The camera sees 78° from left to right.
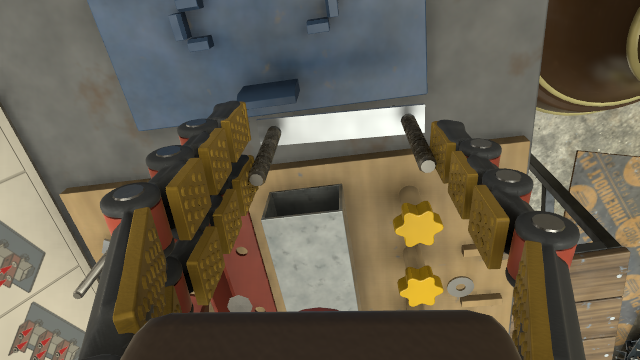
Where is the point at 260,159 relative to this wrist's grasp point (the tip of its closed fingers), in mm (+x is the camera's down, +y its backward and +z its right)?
(-1, -16, -36)

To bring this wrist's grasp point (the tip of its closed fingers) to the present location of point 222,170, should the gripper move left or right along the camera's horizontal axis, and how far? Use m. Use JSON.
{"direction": "left", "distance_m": 0.044}

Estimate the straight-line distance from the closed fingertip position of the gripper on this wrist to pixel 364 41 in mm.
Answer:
132

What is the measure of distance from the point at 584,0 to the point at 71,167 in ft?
2.946

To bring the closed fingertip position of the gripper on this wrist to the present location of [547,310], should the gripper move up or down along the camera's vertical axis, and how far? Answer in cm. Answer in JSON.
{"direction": "down", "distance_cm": 3.5}

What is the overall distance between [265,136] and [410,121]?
76mm

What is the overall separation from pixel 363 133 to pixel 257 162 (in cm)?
6.8

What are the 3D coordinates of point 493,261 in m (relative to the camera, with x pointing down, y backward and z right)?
(0.023, -0.115, 0.050)

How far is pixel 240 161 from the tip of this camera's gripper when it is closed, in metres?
0.045

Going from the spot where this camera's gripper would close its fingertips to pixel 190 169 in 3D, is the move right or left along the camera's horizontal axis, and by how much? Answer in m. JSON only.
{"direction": "left", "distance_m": 0.047}

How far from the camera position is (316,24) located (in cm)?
25.3

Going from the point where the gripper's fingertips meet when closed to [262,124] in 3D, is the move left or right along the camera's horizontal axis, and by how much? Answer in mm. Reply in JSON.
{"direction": "left", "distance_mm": 40}

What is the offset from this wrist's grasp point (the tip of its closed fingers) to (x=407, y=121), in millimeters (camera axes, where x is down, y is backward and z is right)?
(-21, -38, 37)

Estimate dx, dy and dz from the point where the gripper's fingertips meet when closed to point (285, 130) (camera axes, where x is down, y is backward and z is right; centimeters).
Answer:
(-1.9, -5.4, -2.8)

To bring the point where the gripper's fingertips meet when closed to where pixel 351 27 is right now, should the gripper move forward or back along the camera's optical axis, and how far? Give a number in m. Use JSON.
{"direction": "forward", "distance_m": 0.096}

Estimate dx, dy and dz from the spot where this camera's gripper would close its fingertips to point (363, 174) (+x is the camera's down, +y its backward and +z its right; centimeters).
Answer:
(0.4, -14.5, 2.6)

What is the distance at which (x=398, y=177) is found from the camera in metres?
0.313

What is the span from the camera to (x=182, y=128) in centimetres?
14.7

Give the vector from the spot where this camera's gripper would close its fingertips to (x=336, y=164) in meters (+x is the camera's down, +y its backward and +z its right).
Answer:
(-0.003, -0.141, 0.004)

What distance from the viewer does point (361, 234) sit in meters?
0.342
